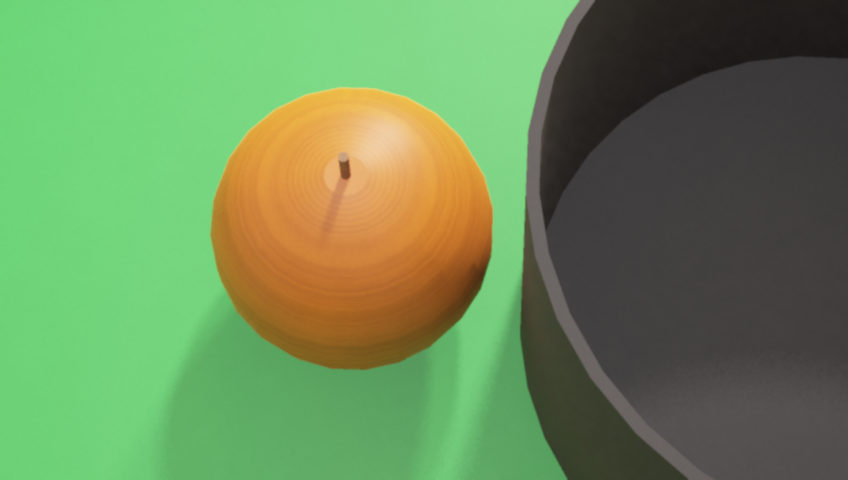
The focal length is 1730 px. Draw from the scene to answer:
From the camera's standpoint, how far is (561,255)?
0.467 metres

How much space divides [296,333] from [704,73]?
0.483ft

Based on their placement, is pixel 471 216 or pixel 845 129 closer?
pixel 471 216

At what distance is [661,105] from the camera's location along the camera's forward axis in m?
0.483

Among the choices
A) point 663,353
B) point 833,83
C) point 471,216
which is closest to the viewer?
point 471,216

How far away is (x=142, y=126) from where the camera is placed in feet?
1.599

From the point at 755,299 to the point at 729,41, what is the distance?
71 mm

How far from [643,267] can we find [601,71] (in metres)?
0.059

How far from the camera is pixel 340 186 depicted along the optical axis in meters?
0.407

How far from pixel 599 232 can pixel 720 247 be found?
3.3 centimetres

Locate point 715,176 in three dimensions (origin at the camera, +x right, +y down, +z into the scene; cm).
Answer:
(8.0, -1.7, 47.5)

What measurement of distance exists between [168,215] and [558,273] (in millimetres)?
109

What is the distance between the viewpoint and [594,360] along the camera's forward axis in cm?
36.0

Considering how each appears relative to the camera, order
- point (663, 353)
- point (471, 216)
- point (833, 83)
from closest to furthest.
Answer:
point (471, 216)
point (663, 353)
point (833, 83)

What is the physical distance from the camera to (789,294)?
462mm

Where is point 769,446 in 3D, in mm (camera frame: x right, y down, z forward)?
(89, 53, 446)

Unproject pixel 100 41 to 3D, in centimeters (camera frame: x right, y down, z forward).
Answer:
(-9.3, -5.7, 49.8)

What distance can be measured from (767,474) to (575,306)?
6.6cm

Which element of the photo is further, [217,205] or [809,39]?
[809,39]

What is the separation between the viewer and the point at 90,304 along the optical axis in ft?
1.533

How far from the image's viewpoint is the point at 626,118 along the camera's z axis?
48.2cm

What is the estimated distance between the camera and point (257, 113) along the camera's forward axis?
48.8 cm
